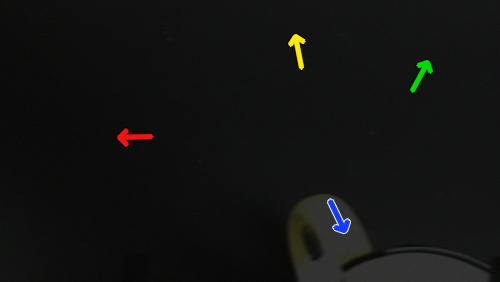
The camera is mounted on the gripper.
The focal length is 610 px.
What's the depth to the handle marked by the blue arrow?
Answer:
about 215 mm
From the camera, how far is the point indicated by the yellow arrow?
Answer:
about 335 mm
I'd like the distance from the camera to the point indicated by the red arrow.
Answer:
about 304 mm
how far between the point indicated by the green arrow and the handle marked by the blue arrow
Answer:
about 153 mm
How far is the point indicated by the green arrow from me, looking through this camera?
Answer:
about 336 mm
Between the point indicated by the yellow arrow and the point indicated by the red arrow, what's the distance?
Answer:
about 108 mm
